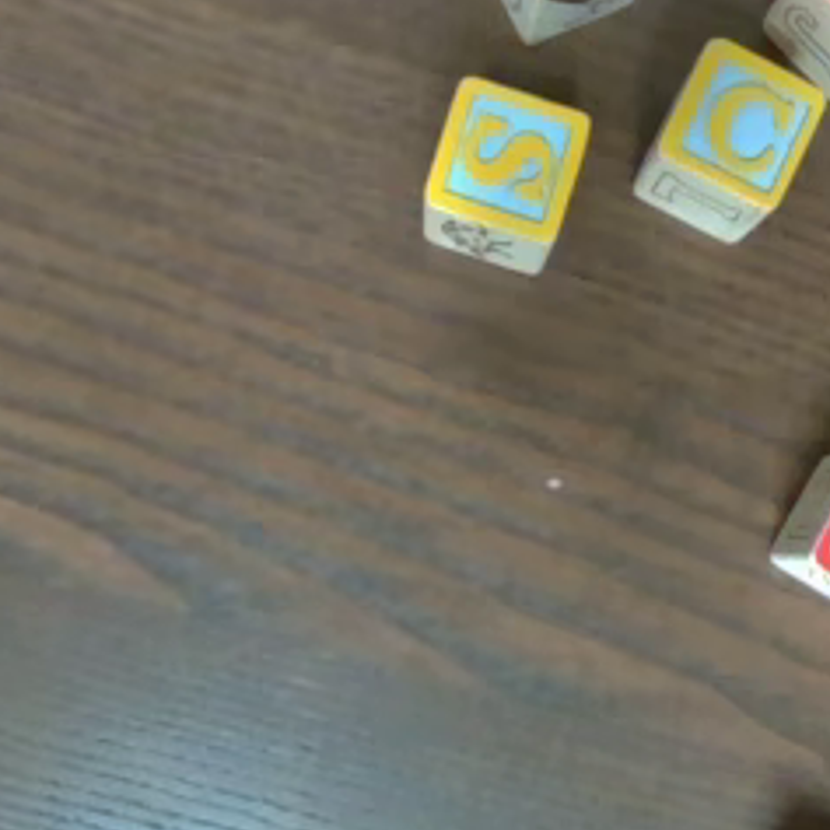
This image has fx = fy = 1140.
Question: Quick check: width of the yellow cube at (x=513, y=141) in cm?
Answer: Roughly 3.0 centimetres.

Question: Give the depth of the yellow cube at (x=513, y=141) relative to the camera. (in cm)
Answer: Roughly 24.5 centimetres.

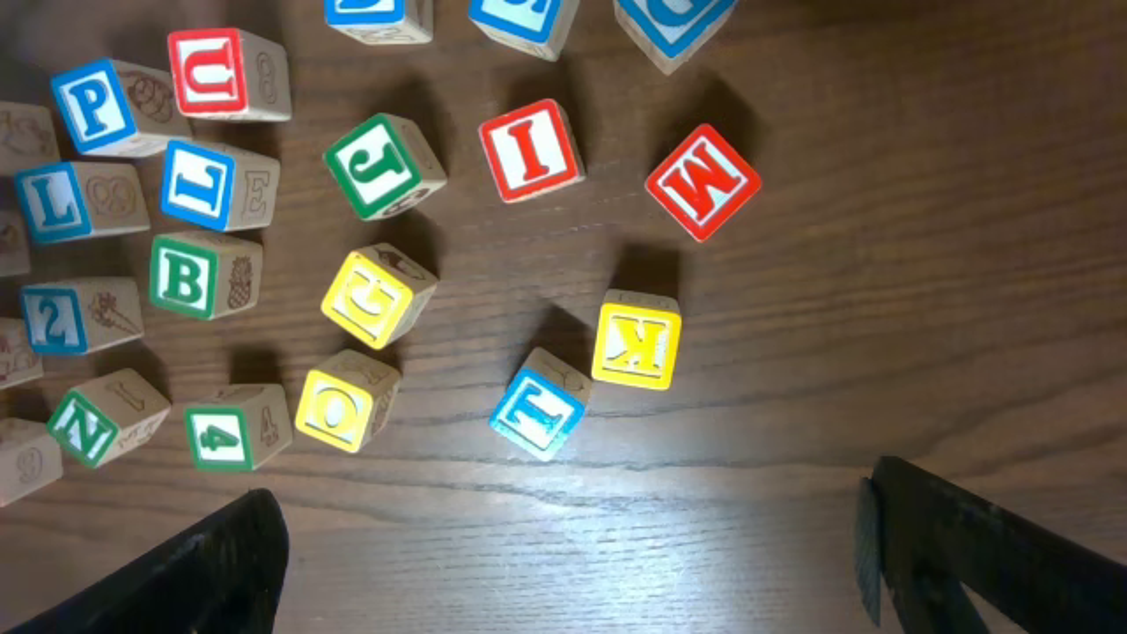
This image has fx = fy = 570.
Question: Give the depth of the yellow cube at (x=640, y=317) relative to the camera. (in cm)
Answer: Roughly 21.2 centimetres.

